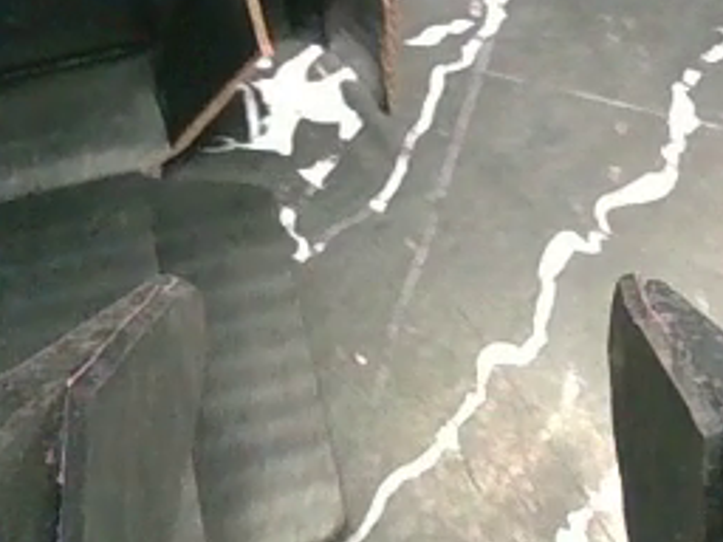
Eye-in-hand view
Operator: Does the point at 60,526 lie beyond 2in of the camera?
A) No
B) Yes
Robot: B
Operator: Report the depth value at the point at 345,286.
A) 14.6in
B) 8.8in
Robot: B
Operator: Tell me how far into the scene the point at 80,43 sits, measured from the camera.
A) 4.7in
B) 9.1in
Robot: B
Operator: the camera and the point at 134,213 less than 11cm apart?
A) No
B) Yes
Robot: A
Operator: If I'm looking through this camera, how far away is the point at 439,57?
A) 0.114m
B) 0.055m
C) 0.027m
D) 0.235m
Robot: D
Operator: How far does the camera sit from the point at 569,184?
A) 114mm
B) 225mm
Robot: B
